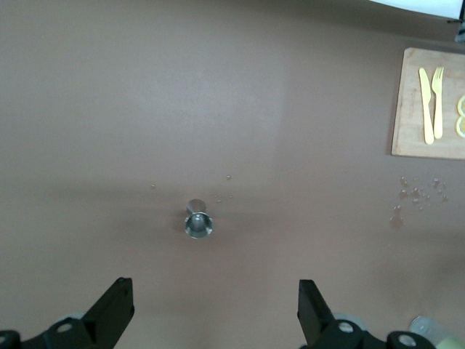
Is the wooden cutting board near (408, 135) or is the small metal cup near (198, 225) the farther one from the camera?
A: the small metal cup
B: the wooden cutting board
B
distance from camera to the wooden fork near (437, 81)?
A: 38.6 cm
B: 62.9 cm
B
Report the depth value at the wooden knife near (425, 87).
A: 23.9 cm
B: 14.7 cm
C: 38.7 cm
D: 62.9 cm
D
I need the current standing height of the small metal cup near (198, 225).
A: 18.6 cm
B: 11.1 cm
B
